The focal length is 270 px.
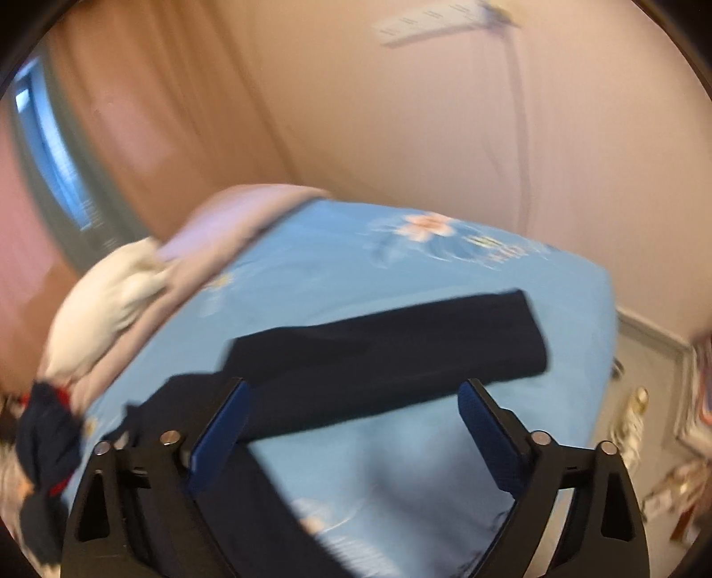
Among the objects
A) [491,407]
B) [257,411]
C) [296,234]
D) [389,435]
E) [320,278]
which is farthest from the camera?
[296,234]

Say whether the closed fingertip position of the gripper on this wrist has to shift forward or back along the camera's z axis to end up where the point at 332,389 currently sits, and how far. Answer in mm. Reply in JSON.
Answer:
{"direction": "forward", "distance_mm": 122}

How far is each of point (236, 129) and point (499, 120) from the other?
3.910ft

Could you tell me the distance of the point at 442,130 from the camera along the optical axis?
68.5 cm

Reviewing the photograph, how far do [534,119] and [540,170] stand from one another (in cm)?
14.5

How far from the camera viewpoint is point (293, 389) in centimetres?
26.3

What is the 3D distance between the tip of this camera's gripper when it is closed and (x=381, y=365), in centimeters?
12.6

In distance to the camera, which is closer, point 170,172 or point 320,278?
point 320,278

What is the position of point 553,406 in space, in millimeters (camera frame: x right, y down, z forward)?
(173, 87, 182)

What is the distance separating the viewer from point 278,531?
181 millimetres

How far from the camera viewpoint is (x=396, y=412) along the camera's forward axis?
9.39 inches

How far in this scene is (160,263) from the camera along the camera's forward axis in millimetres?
553

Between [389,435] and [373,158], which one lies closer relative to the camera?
[389,435]

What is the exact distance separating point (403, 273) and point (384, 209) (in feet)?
0.60

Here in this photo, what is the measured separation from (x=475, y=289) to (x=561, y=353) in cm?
12.6

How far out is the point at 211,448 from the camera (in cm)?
7.4

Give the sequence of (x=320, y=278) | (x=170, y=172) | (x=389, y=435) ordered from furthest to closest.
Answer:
(x=170, y=172) → (x=320, y=278) → (x=389, y=435)

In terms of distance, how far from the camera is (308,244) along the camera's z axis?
496 mm

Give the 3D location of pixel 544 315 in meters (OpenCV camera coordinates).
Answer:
(0.201, 0.009, 0.242)

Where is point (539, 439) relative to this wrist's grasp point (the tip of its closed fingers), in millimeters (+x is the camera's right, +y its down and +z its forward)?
(59, 7, -62)

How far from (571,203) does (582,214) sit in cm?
4.4

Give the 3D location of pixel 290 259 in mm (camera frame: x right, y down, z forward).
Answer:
(-116, -85, 485)

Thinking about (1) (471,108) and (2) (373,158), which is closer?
(1) (471,108)

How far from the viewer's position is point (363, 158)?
101.6 cm

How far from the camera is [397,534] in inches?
6.34

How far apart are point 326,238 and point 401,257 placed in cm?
16.4

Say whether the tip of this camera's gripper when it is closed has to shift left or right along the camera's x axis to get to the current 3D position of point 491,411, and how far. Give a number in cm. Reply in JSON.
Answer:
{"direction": "right", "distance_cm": 5.0}
